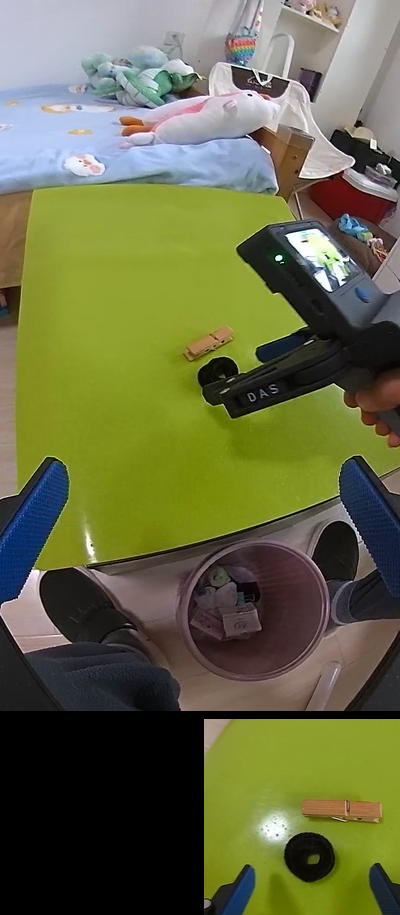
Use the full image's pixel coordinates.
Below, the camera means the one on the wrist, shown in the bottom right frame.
<question>Teleop here, how wide is the wooden clothespin at (342, 811) so I can set the jaws, in millimetres? Number only.</question>
<answer>14</answer>
<question>Which sits closer to the camera, the wooden clothespin at (342, 811) or the green tabletop at (370, 731), in this frame?</question>
<answer>wooden clothespin</answer>
<question>Could you work out the distance between the wooden clothespin at (342, 811) and the green tabletop at (370, 731), in millimetres? Number only.</question>
<answer>94</answer>
<question>wondering how long the wooden clothespin at (342, 811) is
Use millimetres. Number only.</question>
<answer>60</answer>
